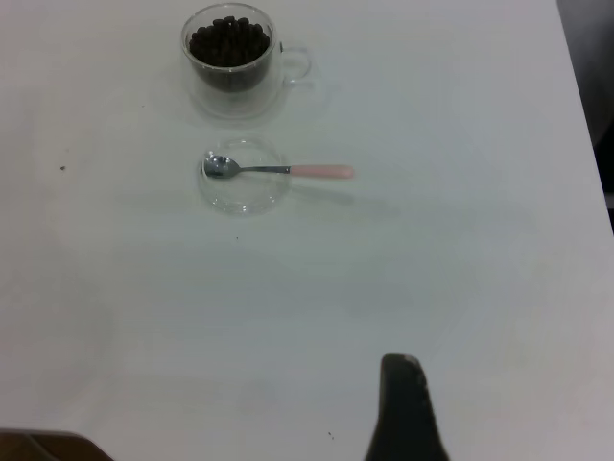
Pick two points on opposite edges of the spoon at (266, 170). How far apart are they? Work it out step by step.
Actual size ~ 13.7 cm
Endpoints: (202, 164), (347, 178)
Size in the image = sqrt((347 - 202)**2 + (178 - 164)**2) = 146 px
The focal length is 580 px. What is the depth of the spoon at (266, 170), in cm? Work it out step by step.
Distance from the camera = focal length * actual size / size in the image = 580 * 13.7 / 146 = 54.4 cm
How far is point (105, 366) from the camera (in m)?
0.460
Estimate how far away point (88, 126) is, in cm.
57.0
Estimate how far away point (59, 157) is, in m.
0.552
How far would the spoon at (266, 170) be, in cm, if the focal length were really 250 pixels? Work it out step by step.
Distance from the camera = focal length * actual size / size in the image = 250 * 13.7 / 146 = 23.5 cm
